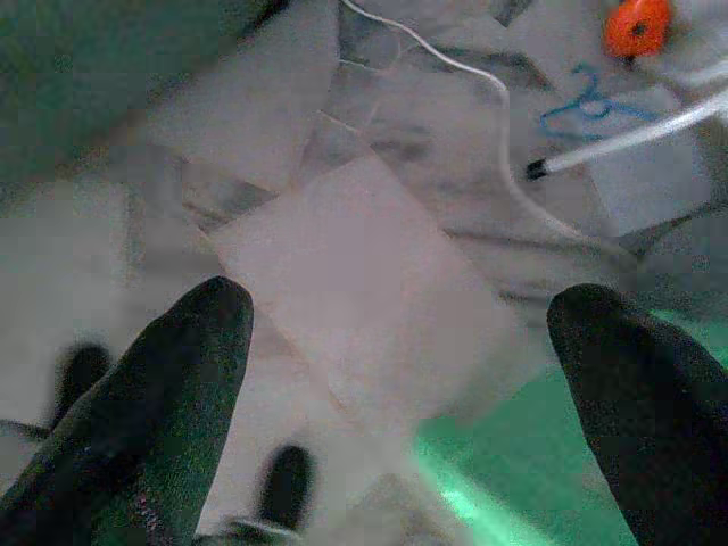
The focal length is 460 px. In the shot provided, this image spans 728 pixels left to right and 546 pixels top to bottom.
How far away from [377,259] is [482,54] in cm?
40.6

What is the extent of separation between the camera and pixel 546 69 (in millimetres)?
792

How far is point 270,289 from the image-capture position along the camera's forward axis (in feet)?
2.221

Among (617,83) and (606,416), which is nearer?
(606,416)

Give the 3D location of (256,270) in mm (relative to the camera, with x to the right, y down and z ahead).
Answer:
(-160, 3, 680)

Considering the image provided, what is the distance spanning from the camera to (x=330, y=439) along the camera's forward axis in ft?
2.128

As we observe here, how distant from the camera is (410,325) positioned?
0.687 meters

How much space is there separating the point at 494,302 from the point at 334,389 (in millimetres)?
275

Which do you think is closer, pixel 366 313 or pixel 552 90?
pixel 366 313

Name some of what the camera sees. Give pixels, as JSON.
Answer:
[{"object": "white cable", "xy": [503, 112]}, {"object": "blue hanger", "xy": [592, 97]}]

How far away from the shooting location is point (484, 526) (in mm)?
444

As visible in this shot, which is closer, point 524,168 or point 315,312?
point 315,312

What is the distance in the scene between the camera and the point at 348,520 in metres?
0.635

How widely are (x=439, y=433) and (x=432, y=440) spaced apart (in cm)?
1.3

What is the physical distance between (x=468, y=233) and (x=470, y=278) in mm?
71

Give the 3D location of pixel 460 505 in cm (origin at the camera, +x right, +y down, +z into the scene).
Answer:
(10.0, 25.0, 48.5)

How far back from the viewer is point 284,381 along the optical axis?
0.656 meters

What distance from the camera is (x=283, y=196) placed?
0.704 meters
